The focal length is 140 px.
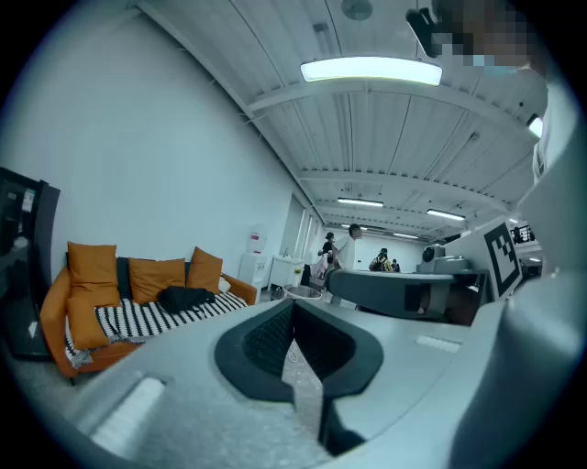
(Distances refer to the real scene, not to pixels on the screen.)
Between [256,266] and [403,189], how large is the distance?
3.465 meters

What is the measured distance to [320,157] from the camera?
8.028 feet

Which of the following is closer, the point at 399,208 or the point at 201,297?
the point at 201,297

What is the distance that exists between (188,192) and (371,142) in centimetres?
253.6

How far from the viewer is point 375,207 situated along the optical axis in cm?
392.6

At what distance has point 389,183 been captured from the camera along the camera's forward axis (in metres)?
2.359

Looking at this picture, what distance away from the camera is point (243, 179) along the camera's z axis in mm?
1875

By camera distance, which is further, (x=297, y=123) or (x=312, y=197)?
(x=312, y=197)

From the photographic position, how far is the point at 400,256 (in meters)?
4.365

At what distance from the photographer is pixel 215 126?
1266 mm

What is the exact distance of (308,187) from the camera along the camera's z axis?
12.467 feet

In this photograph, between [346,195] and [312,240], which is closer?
[346,195]

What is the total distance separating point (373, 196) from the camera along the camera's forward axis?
3.390 m

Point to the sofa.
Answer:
(51, 315)

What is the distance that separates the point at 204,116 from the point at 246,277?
2.159 metres

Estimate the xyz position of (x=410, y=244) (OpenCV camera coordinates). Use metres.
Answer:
(4.432, 0.427, 4.299)

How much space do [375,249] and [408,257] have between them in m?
1.331

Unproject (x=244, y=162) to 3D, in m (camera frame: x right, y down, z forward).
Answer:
(-0.708, -1.027, 1.827)
